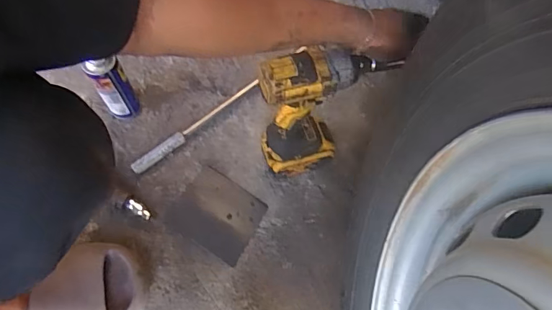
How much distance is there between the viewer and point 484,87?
0.243m

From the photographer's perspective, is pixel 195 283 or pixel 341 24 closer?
pixel 341 24

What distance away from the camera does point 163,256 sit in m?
0.660

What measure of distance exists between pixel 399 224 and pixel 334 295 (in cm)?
30.1

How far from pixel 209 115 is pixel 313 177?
216 millimetres

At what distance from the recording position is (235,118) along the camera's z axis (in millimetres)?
767

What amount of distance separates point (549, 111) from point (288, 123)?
42.6 cm

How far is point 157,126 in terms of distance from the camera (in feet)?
2.481

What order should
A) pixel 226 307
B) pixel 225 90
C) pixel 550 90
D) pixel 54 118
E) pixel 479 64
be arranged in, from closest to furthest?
pixel 550 90 → pixel 479 64 → pixel 54 118 → pixel 226 307 → pixel 225 90

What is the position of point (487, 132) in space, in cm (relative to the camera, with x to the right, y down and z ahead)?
(12.6, -1.4, 25.5)

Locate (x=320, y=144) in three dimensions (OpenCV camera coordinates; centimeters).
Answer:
(7.1, -1.7, 67.8)

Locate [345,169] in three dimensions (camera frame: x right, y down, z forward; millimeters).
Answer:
(118, 25, 727)

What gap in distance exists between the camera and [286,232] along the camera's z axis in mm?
689

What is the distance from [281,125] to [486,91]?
15.41 inches

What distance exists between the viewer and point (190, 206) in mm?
694

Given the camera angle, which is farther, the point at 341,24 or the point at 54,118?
the point at 341,24

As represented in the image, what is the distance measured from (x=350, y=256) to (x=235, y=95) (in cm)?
34.5

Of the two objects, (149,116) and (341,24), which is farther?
(149,116)

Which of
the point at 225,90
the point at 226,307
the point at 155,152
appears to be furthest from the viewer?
the point at 225,90

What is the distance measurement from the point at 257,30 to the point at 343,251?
0.390 meters

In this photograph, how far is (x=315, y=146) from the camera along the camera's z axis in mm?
670

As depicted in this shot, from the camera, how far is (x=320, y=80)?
52.5 centimetres

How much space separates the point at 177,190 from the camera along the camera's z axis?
2.319ft
